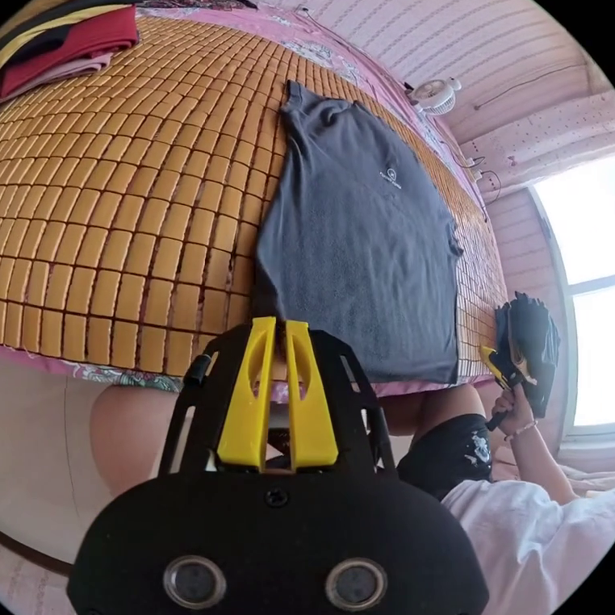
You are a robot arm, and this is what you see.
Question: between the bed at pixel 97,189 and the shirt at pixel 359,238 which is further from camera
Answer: The shirt

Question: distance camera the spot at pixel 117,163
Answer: 17.6 cm

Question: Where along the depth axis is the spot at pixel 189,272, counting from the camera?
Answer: 20.4 cm

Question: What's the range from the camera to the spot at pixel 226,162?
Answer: 24.8 cm

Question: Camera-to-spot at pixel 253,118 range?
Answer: 29.2 cm

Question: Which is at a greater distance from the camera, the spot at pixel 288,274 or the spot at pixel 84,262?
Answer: The spot at pixel 288,274

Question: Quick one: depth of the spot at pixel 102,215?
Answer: 16.3 cm

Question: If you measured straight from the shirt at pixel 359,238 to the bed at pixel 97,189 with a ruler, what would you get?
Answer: 36.8 cm

